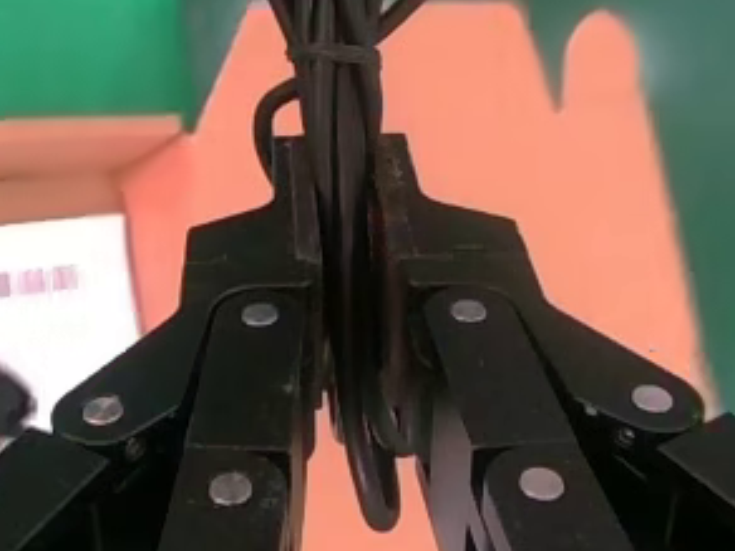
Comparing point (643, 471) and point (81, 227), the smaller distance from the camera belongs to point (643, 471).
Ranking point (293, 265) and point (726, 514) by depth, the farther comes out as point (293, 265).
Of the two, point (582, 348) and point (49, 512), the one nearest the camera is point (49, 512).
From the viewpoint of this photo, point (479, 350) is 109 millimetres away.
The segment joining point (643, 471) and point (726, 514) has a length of 9 millimetres.
